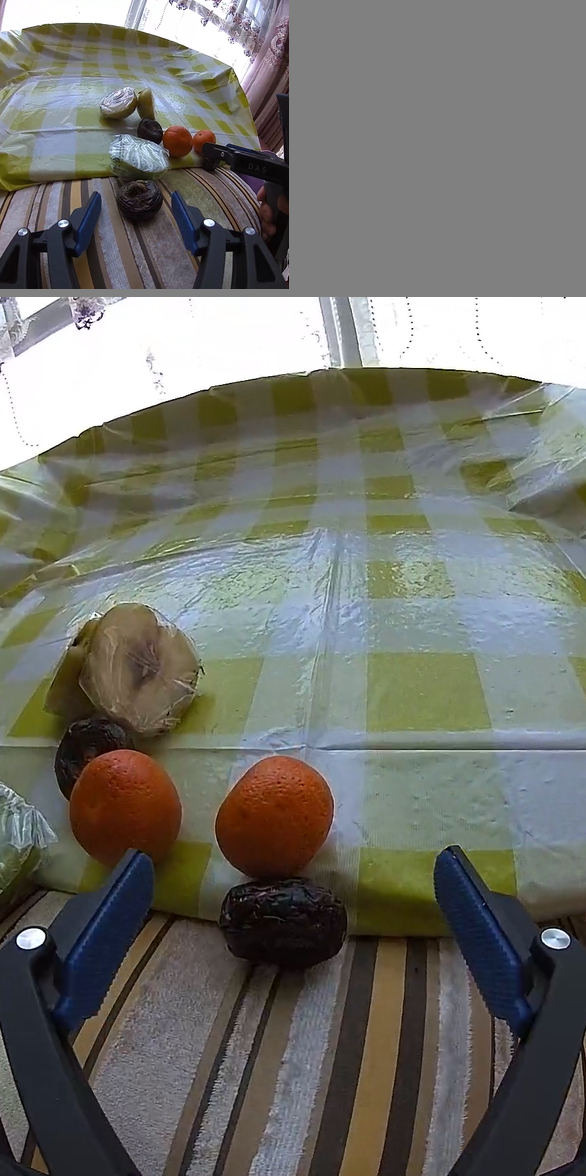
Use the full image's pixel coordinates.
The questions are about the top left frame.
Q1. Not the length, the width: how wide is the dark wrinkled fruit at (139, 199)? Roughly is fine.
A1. Around 4 centimetres.

